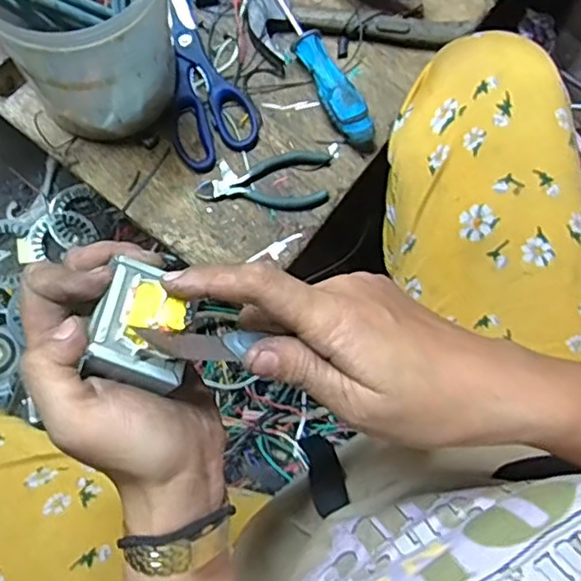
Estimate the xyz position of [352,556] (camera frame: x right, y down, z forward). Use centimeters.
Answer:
(3.0, 13.9, 36.5)

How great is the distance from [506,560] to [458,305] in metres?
0.282

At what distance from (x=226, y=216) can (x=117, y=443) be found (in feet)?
1.028

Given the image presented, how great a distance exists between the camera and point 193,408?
0.294m

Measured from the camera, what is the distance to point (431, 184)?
52.2 centimetres

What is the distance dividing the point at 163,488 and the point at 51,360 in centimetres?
7.2

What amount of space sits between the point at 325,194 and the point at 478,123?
136mm

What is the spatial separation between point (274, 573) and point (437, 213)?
0.963 feet

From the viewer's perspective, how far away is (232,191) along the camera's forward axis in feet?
1.751

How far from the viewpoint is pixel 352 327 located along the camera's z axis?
0.272m

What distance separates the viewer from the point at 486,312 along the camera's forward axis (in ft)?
1.712

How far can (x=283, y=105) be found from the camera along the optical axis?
0.556 metres

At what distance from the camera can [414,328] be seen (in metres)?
0.286

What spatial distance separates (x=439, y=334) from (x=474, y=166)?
254 millimetres

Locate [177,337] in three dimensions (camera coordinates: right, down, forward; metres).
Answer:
(-0.050, 0.018, 0.266)

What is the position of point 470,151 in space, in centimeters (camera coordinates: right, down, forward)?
(13.9, -11.5, 50.2)

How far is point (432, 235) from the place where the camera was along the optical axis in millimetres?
534

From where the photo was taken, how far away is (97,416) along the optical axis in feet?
0.820
